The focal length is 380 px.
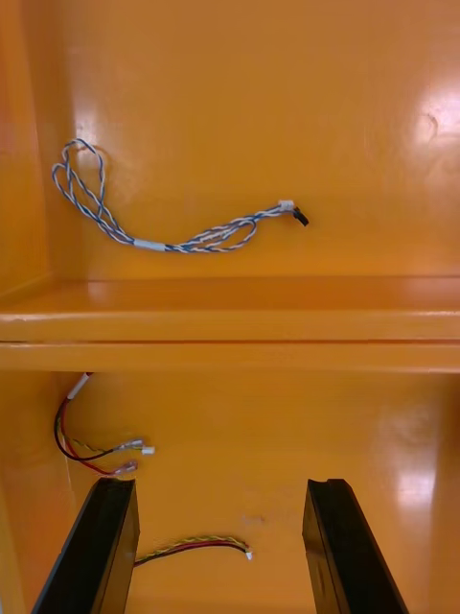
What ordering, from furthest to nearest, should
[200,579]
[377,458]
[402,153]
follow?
[200,579] → [377,458] → [402,153]

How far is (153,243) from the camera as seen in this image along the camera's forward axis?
23.4 centimetres

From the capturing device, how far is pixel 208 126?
0.722 feet

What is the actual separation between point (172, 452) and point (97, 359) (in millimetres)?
118

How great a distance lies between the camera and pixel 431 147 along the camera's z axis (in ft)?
0.705

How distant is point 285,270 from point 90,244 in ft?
0.409

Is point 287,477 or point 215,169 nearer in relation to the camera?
point 215,169

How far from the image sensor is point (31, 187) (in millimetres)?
225

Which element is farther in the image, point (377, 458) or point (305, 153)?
point (377, 458)

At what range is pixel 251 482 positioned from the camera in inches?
10.85

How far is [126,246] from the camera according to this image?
240 millimetres

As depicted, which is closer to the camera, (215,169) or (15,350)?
(15,350)

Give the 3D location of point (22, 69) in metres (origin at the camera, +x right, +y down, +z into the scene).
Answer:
(-0.115, -0.136, 0.215)

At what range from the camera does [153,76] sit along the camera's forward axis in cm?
21.6

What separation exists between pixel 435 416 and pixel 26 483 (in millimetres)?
273

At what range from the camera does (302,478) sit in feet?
0.894

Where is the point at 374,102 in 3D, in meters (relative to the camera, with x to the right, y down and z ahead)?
(0.086, -0.115, 0.211)

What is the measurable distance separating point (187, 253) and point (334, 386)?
13.2cm

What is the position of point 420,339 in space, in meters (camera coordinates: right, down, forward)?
(0.094, 0.015, 0.179)

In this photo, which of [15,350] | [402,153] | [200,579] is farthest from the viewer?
[200,579]

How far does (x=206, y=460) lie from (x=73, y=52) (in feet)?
0.901

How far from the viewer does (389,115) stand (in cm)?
21.2

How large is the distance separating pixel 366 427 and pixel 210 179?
0.195 meters
